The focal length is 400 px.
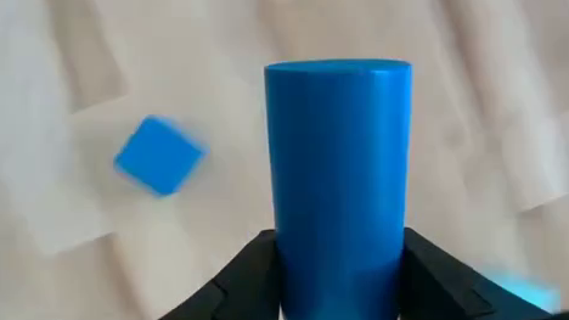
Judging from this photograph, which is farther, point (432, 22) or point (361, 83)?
point (432, 22)

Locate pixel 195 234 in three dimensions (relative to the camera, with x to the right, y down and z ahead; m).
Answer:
(-0.052, 0.043, 0.229)

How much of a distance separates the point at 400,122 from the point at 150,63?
0.608 feet

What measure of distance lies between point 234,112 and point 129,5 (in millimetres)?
82

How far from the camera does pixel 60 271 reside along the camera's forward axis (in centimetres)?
22.6

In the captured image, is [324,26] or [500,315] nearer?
[500,315]

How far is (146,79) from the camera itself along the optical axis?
0.739 ft

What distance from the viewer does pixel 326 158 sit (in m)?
0.073

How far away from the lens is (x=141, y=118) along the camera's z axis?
0.226 m

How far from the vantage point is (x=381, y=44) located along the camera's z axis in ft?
0.753

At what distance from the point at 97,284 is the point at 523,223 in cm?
25.7

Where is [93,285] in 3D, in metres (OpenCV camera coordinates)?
(-0.111, 0.073, 0.227)

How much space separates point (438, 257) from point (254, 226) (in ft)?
0.510

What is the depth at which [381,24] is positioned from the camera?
22.9 centimetres

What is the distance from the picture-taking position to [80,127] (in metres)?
0.225

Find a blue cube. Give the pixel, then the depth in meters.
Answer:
[158, 152], 0.200 meters

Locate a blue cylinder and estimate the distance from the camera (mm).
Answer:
(339, 190), 74 mm

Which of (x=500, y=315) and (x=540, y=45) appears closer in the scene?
(x=500, y=315)

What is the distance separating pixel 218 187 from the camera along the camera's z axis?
0.228 meters
